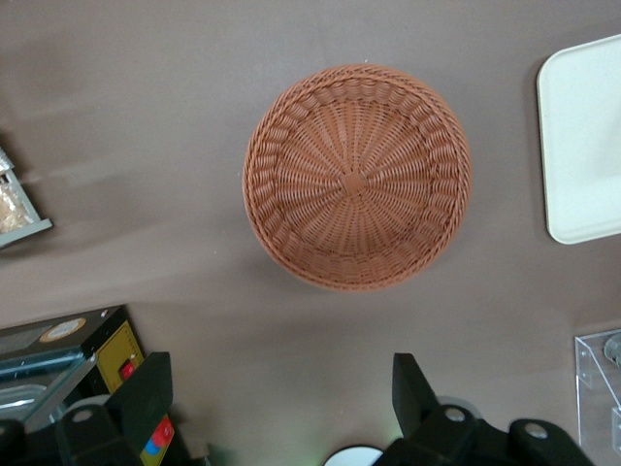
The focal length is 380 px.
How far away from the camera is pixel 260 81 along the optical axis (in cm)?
49.7

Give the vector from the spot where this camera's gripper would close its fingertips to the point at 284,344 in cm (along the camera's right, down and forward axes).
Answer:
(-3.4, 12.2, 45.4)

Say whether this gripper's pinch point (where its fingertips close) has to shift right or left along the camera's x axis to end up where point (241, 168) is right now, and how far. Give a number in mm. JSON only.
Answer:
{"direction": "left", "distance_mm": 90}

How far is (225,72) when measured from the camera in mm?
495

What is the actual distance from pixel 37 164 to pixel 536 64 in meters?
0.698

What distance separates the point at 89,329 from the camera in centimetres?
53.2

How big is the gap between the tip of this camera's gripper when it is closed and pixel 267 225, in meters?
0.358

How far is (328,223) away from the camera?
54.3cm

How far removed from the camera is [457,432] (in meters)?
0.096

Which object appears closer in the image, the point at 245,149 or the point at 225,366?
the point at 245,149

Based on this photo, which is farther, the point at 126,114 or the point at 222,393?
the point at 222,393

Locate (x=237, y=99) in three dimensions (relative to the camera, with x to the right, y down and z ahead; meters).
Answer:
(-0.102, -0.186, 0.505)

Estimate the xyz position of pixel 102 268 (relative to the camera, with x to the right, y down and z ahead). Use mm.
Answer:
(-329, 47, 584)

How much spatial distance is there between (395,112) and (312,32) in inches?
5.76

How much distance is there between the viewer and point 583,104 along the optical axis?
49.8cm

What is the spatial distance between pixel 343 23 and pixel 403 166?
0.197 meters

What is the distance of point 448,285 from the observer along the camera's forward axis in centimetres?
58.1

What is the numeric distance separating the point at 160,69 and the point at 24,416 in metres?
0.438

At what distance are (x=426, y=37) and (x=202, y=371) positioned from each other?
608mm

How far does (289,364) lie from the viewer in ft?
2.064

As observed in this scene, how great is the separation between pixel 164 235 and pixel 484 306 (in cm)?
50.7

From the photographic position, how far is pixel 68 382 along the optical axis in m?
0.452

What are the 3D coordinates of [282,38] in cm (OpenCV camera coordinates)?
(-3.9, -25.7, 48.2)

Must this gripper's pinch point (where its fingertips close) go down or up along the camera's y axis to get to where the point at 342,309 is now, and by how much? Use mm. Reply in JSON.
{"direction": "down", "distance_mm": 60}
